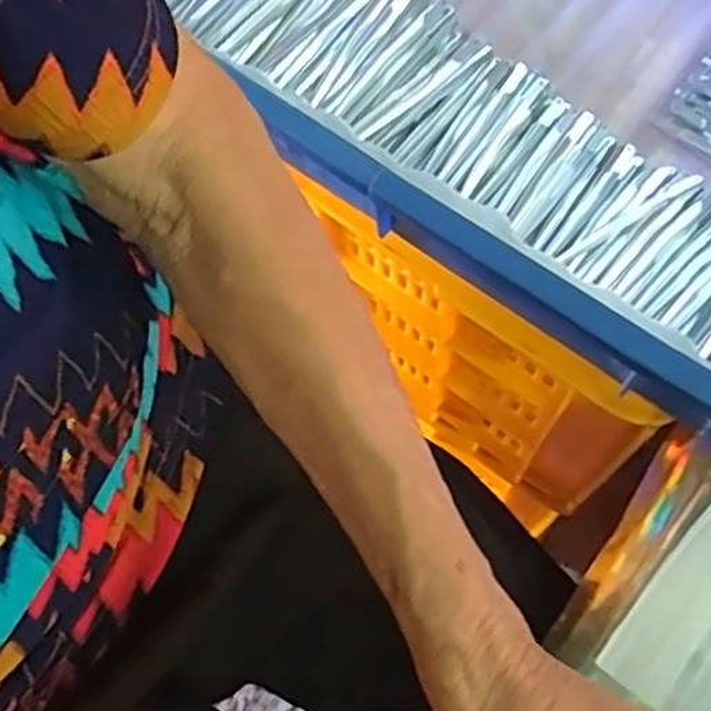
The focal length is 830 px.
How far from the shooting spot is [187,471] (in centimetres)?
36.7

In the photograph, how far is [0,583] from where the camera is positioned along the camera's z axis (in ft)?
0.933

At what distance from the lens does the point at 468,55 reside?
45.1 cm

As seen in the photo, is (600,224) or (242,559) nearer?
(242,559)

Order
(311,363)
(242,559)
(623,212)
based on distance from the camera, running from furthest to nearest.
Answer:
(623,212) > (242,559) > (311,363)

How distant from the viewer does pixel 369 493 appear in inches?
9.59

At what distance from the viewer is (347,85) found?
45.0 cm

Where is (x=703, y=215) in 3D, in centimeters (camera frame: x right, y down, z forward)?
(18.2, -7.4, 42.5)

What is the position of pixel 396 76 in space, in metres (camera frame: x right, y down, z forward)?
(0.023, -0.154, 0.448)

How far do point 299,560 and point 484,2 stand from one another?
1.186 ft

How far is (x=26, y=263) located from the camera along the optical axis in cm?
26.4

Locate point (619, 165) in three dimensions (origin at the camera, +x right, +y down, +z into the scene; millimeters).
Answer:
(145, -105, 447)

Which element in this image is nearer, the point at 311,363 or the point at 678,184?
the point at 311,363

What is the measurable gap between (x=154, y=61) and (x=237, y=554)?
20.5cm

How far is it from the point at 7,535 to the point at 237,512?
102 mm

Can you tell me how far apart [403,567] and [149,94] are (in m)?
0.159

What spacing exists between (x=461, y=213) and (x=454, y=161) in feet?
0.287

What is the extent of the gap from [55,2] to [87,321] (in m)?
0.108

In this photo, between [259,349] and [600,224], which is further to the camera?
[600,224]

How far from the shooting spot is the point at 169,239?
285 millimetres

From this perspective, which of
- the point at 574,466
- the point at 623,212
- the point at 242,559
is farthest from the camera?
the point at 574,466

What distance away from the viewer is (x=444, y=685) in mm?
218

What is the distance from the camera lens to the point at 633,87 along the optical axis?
18.49 inches
